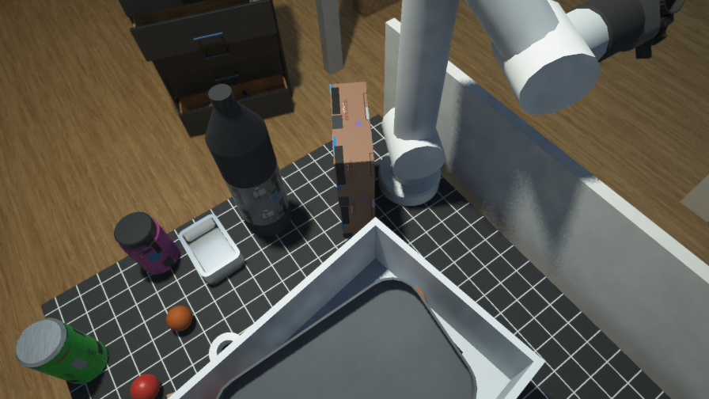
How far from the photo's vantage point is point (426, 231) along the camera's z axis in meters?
0.810

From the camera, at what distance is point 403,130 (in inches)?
27.83

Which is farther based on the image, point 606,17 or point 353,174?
point 353,174

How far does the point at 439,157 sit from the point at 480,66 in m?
1.822

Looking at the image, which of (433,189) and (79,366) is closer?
(79,366)

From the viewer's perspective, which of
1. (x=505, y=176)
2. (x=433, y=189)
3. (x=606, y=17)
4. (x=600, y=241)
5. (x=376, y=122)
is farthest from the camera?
(x=376, y=122)

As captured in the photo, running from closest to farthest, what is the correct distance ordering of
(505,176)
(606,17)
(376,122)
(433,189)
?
1. (606,17)
2. (505,176)
3. (433,189)
4. (376,122)

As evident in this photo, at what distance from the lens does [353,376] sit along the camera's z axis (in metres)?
0.549

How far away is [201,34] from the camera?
1.713 meters

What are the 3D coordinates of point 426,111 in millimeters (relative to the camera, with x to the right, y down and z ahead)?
(106, -130, 662)

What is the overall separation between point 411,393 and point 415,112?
381 millimetres

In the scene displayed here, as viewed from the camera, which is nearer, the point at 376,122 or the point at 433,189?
the point at 433,189

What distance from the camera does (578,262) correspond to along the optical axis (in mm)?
702

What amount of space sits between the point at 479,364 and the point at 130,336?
0.552m

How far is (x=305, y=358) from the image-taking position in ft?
1.824

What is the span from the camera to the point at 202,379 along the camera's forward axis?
1.897 ft

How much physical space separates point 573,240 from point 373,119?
18.23 inches

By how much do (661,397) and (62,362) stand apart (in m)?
0.844

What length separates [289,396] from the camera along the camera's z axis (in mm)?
549

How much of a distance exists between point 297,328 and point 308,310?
0.124ft

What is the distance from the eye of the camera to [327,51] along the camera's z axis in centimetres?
225.2

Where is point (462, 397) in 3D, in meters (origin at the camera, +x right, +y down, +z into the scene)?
(0.129, 0.236, 0.540)

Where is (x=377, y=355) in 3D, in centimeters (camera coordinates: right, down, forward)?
(2.9, 19.1, 55.3)
